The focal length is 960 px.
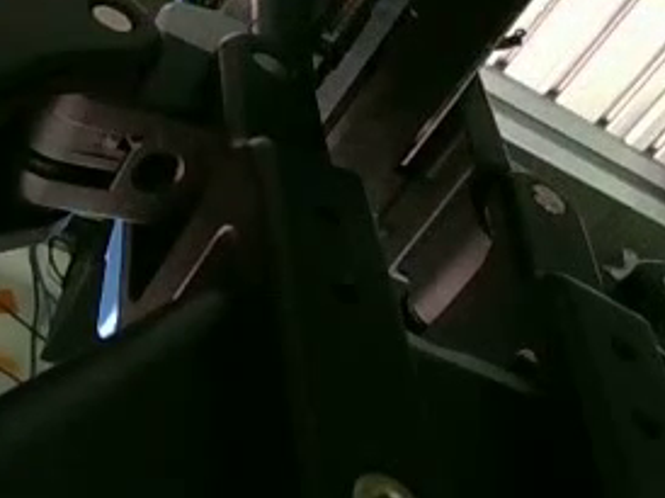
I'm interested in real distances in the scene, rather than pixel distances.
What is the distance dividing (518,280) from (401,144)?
0.097 ft

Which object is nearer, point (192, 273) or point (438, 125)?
point (192, 273)

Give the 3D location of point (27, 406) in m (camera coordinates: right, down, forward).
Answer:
(-0.022, 0.011, 0.071)

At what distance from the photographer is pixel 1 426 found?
0.225ft

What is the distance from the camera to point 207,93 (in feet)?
0.370

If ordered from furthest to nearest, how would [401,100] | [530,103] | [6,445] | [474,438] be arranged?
1. [530,103]
2. [401,100]
3. [474,438]
4. [6,445]

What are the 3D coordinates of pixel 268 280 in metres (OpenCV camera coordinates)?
(-0.006, 0.003, 0.085)

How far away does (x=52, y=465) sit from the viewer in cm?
6.8

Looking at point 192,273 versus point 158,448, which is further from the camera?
point 192,273

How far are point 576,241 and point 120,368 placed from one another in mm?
65

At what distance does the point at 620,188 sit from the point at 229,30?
0.554 m

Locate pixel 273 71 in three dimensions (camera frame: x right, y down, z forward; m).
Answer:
(-0.007, -0.021, 0.113)

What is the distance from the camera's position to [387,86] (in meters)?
0.129

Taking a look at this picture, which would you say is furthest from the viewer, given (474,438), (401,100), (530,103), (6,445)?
(530,103)

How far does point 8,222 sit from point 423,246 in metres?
0.055

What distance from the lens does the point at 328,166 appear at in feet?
0.331

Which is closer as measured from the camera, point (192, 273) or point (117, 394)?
point (117, 394)

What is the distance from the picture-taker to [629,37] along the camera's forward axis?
57.3cm

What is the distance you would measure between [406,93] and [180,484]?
7.2 cm

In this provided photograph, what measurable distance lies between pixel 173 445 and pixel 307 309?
0.016 metres

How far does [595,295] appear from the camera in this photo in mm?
106

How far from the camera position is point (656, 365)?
0.099m

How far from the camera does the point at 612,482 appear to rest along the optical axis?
0.274 ft
